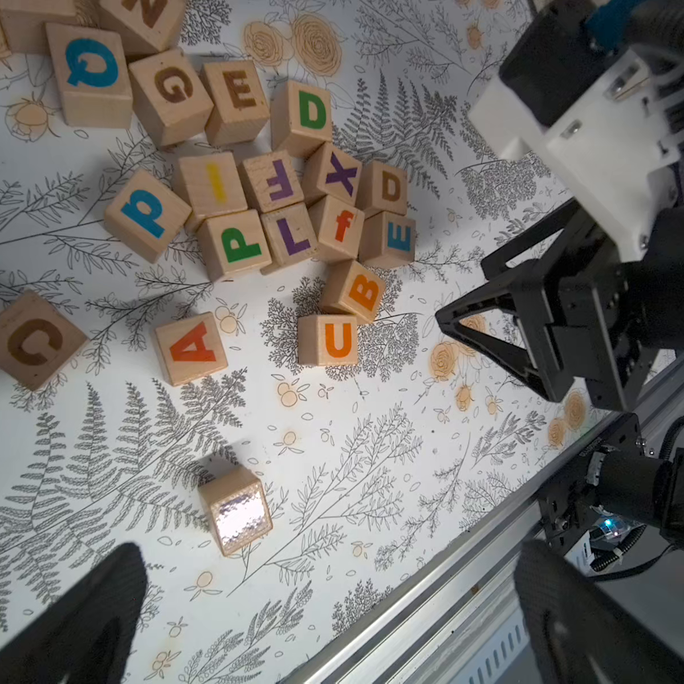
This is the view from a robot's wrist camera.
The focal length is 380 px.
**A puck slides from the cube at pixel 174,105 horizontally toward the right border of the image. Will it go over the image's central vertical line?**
yes

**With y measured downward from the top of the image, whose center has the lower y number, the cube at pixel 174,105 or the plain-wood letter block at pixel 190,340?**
the cube

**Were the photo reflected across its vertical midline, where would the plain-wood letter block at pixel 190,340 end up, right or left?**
right

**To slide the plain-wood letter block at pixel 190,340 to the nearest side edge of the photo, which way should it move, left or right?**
left

